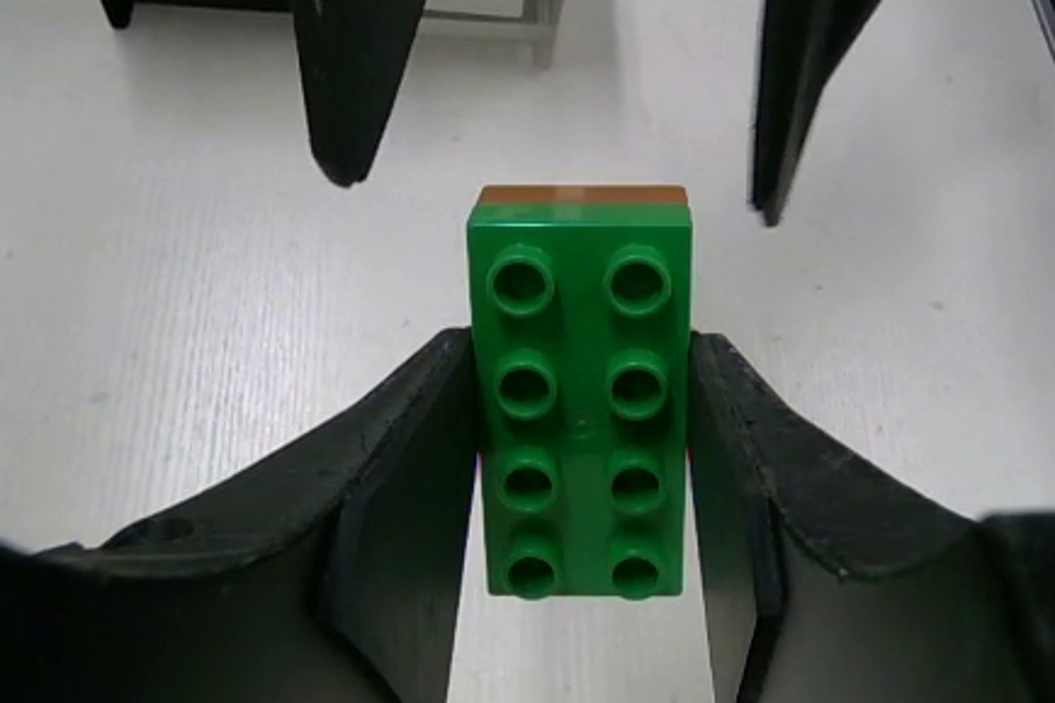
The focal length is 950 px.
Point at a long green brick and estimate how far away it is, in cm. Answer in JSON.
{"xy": [579, 271], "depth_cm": 13.6}
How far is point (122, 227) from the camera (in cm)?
41.2
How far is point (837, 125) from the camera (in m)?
0.511
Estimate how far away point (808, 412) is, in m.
0.426
